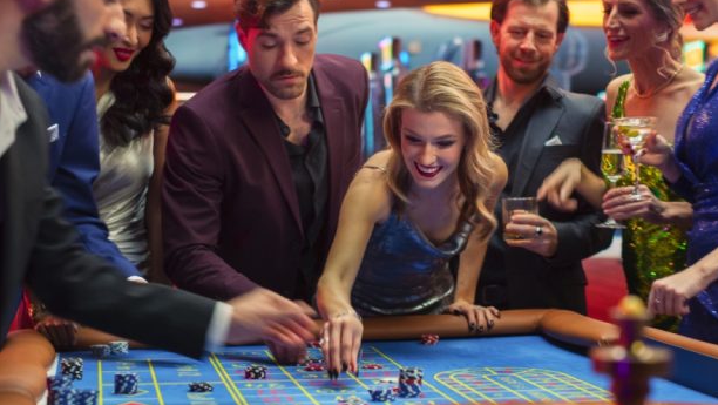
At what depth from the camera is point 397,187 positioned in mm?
3244

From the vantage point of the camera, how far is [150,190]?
12.0 ft

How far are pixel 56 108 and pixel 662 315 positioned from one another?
5.24 feet

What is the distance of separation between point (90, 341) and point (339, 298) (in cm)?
58

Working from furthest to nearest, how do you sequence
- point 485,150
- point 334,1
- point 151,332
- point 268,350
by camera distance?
point 334,1 > point 485,150 > point 268,350 > point 151,332

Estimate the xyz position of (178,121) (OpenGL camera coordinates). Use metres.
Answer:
(-0.51, 0.23, -3.51)

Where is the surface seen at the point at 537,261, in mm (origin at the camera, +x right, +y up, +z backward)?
(536, -176, -3661)

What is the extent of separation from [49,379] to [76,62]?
58 centimetres

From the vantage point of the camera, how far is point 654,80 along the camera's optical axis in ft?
11.2

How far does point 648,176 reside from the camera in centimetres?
318

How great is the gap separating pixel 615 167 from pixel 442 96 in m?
0.56

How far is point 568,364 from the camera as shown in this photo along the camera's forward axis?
8.74ft

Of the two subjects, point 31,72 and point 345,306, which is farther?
point 345,306

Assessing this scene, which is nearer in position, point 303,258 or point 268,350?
point 268,350

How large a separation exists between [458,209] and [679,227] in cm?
62

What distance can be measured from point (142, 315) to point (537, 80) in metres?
1.95

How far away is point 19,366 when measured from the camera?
7.41 feet

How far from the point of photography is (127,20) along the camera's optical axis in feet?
11.3

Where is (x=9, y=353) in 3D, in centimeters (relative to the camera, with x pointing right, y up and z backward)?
(-69, -30, -247)

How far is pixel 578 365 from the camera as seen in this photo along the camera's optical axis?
2645mm

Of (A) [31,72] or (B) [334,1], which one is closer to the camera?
(A) [31,72]

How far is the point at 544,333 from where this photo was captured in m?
3.09

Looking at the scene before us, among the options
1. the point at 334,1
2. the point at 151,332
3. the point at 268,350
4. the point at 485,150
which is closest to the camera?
the point at 151,332
